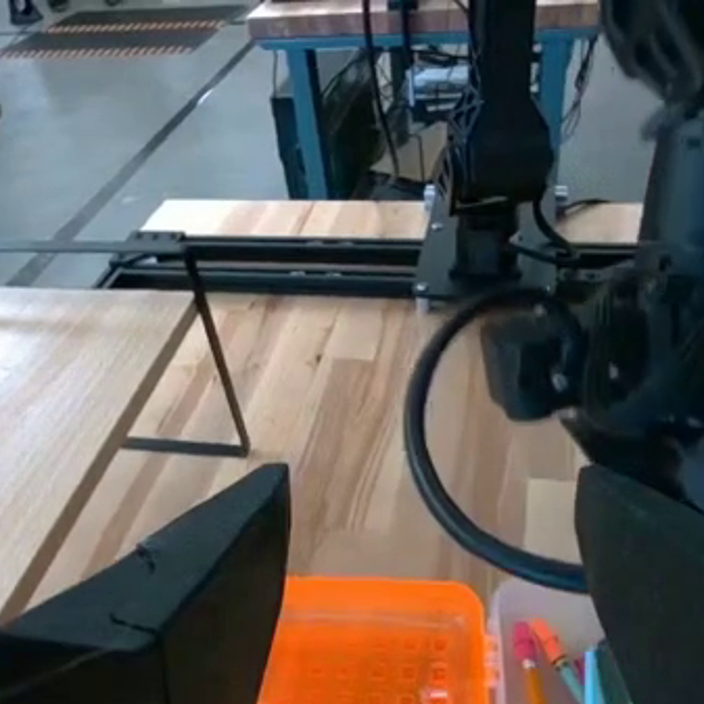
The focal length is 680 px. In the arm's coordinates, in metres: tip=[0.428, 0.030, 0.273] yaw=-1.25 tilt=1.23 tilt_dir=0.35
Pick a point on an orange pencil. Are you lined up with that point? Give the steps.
Orange pencil: pixel (521, 627)
Spot straight below the gripper: below the image
Offset right in the image ≈ 0.039 m
Offset up in the image ≈ 0.131 m
Image right, in the arm's axes = (cos(yaw), sin(yaw)) = (cos(-1.25), sin(-1.25)) = (0.315, -0.949)
Image up, in the arm's axes = (-sin(yaw), cos(yaw)) = (0.949, 0.315)
Move = offset right × image right + offset up × image up = 0.039 × (0.315, -0.949) + 0.131 × (0.949, 0.315) = (0.137, 0.004) m
New position = tip + move = (0.428, 0.030) + (0.137, 0.004) = (0.565, 0.034) m
Length of the move = √(0.137² + 0.004²) = 0.137 m
Lined up (within 0.02 m)? 0.137 ≥ 0.02, so no
